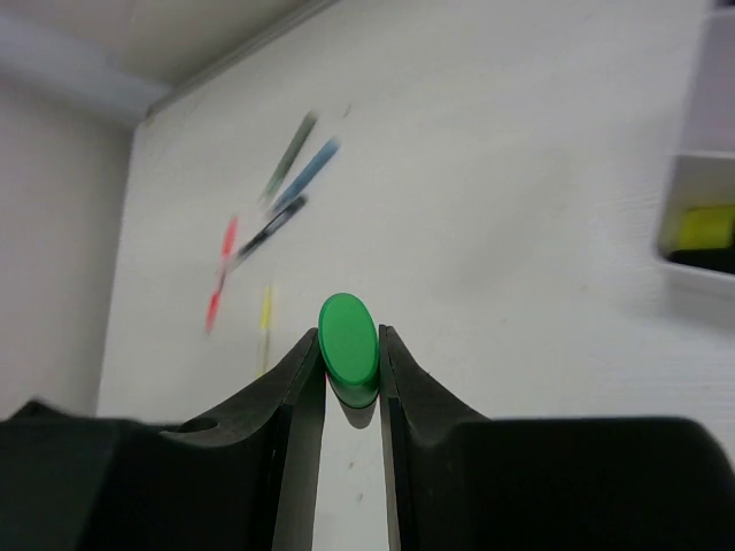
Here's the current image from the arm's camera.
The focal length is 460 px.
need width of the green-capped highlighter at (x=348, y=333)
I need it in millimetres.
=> about 15 millimetres
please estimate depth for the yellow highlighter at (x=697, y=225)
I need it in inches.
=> about 9.2 inches
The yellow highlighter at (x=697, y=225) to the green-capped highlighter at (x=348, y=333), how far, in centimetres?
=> about 21.2 centimetres
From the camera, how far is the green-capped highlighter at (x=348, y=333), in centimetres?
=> about 12.4 centimetres
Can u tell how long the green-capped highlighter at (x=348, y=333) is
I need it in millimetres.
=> about 34 millimetres
